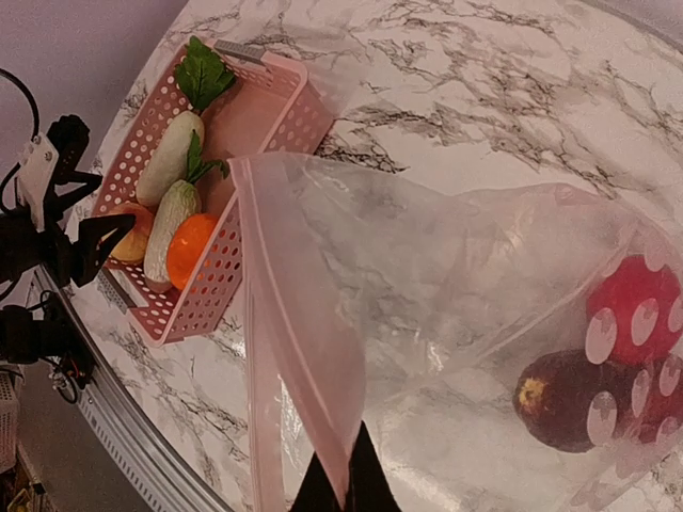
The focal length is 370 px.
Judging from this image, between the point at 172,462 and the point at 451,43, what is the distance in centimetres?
59.5

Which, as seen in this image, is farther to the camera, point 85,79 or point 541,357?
point 85,79

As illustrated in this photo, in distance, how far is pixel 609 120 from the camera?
25.6cm

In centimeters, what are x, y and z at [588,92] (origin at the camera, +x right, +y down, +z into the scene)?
(24.1, -15.1, 26.6)

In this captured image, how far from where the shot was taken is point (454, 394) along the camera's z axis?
0.287 m

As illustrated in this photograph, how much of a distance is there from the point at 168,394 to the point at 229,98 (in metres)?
0.379

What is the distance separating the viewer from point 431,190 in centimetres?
31.6

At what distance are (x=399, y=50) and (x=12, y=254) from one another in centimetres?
41.6

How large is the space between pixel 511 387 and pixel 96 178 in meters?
0.454

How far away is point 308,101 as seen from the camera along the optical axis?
0.309m

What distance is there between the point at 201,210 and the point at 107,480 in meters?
0.480

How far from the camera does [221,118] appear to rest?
1.388 feet

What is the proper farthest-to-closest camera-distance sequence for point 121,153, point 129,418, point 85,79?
1. point 85,79
2. point 129,418
3. point 121,153

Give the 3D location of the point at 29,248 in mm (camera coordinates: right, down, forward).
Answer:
(-256, -4, 238)

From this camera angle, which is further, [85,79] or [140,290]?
[85,79]

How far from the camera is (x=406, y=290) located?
311mm

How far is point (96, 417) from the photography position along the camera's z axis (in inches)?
18.37

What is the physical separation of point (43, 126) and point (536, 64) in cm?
73.4

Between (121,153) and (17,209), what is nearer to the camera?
(17,209)

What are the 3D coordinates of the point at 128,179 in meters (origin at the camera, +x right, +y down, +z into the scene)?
(-0.256, -0.091, 0.408)

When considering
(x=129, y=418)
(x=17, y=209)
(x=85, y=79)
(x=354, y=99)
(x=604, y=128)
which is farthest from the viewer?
(x=85, y=79)

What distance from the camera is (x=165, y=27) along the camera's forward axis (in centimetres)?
55.0

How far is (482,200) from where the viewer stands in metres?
0.298
